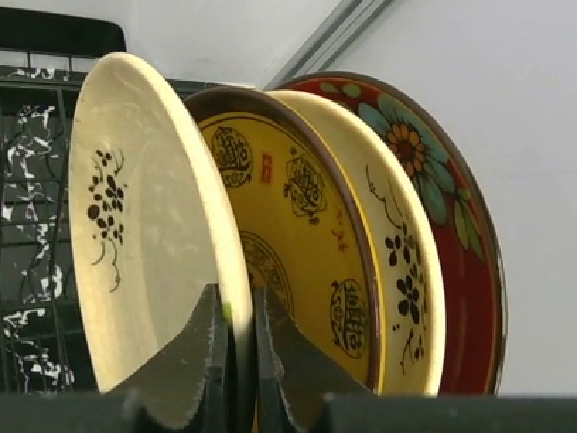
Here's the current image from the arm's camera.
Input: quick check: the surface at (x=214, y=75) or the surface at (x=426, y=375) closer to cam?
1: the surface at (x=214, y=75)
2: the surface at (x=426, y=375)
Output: 2
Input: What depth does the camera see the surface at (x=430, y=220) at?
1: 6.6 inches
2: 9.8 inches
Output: 1
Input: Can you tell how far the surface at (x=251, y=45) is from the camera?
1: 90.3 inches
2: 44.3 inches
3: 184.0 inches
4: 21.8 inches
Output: 4
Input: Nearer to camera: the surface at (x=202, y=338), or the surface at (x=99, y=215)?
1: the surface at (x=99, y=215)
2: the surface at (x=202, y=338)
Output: 2
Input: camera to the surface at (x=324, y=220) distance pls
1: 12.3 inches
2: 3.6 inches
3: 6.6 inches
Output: 3
